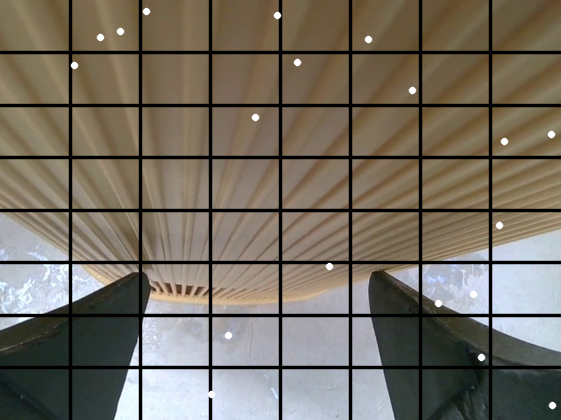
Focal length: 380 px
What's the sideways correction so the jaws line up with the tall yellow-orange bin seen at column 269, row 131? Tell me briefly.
From here, 0.6 cm to the right.
